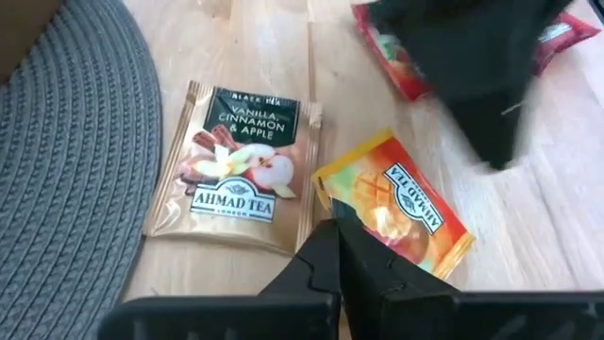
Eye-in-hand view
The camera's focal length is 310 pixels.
> Printed on a clear overhead transparency and flipped over, which side of the orange-yellow tea sachet @ (374, 189) would the tan sachet @ (233, 195) show up on, left or right?
right
> In standard pixel coordinates, does the orange-yellow tea sachet @ (374, 189) have a larger x-coordinate than the tan sachet @ (233, 195)?
yes
